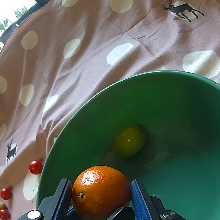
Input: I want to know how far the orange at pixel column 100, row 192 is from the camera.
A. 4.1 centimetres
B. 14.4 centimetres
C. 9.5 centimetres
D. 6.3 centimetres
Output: C
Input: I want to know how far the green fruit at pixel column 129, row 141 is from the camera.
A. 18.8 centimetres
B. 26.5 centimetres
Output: A
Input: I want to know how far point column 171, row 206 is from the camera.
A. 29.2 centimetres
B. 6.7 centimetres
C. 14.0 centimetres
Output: C
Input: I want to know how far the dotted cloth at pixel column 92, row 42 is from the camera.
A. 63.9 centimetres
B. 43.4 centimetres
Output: B
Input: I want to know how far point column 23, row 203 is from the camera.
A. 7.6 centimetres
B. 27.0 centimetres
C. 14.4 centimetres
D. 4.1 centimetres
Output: B
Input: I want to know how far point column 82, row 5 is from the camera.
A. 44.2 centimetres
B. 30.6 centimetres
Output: A
